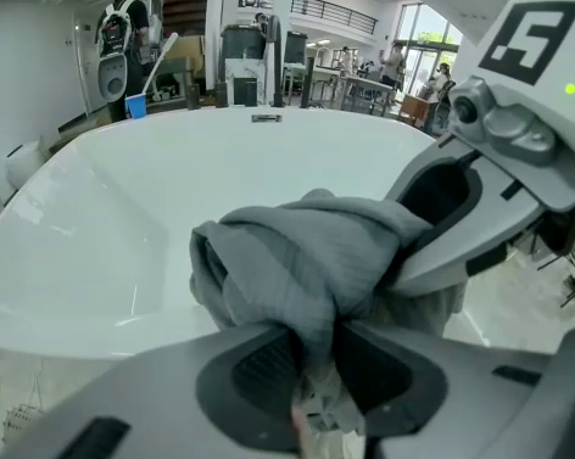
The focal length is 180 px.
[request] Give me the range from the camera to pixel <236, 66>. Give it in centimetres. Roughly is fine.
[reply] 163cm.
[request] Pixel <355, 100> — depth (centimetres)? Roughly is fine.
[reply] 251cm.
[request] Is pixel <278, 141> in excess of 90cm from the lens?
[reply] No.
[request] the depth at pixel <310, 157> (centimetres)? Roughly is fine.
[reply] 73cm.
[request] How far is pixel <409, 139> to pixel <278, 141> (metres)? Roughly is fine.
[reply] 0.64m.
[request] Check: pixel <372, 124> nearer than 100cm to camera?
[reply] Yes.
